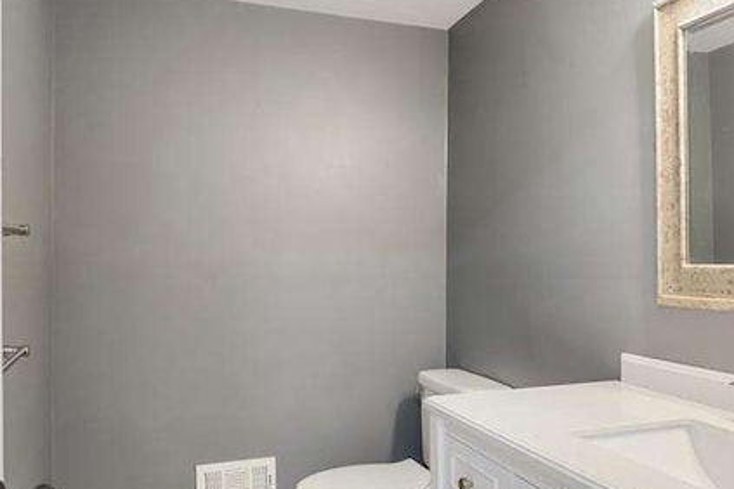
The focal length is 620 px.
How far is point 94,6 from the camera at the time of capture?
237 cm

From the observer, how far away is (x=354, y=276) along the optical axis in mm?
2647

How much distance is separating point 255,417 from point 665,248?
167 cm

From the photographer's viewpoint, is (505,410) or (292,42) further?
(292,42)

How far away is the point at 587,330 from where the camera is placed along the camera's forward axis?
6.22 feet

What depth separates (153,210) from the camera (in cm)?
241

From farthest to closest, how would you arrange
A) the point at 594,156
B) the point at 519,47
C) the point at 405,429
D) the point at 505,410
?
the point at 405,429 > the point at 519,47 > the point at 594,156 > the point at 505,410

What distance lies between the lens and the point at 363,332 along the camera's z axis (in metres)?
2.65

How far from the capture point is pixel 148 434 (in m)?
2.37

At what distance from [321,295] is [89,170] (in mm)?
1012

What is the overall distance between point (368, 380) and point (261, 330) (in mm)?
515

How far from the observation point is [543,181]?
211 centimetres

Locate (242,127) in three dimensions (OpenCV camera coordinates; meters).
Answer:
(-0.50, -0.47, 2.52)

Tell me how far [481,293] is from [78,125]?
1.67 meters

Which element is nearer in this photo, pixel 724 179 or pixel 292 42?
pixel 724 179

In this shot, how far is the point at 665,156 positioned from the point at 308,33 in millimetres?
1586

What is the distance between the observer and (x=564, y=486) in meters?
1.07

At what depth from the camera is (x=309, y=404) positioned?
101 inches

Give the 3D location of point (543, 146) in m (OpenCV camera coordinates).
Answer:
(0.60, -0.33, 2.11)

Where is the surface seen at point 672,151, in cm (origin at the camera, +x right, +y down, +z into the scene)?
(79, -24, 159)

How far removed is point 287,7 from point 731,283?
1965 mm

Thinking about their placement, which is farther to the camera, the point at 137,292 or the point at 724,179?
the point at 137,292

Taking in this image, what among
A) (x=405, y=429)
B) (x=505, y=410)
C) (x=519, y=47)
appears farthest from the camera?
(x=405, y=429)
